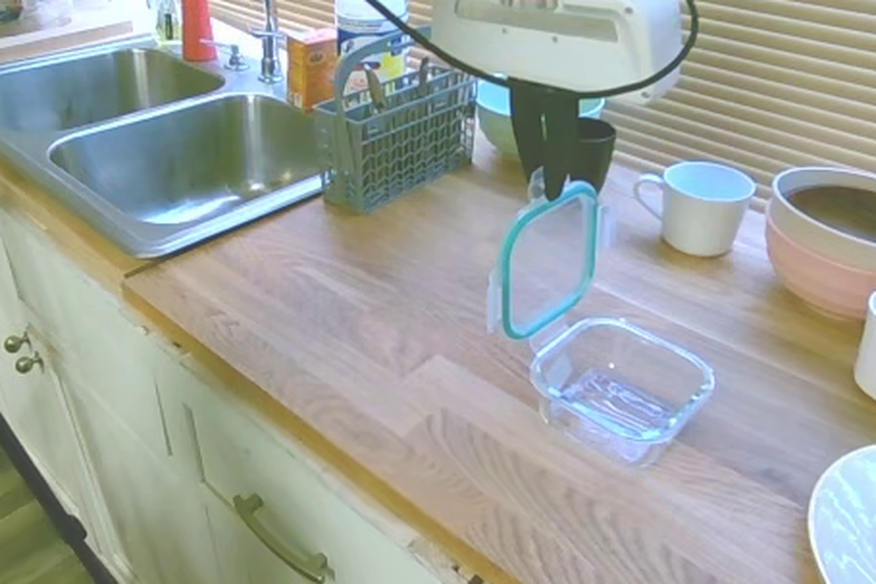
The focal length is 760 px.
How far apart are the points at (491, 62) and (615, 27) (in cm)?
11.2
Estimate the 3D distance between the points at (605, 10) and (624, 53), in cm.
3.0
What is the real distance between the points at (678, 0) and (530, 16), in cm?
10.1
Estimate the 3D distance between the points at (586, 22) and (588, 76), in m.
0.036
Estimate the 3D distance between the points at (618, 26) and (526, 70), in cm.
8.5
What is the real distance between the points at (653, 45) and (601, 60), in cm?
4.2
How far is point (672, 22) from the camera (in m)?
0.473
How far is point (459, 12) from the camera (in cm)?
57.3
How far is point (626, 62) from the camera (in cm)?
48.6
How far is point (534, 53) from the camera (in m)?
0.537
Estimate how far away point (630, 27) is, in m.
0.471
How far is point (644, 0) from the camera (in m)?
0.454
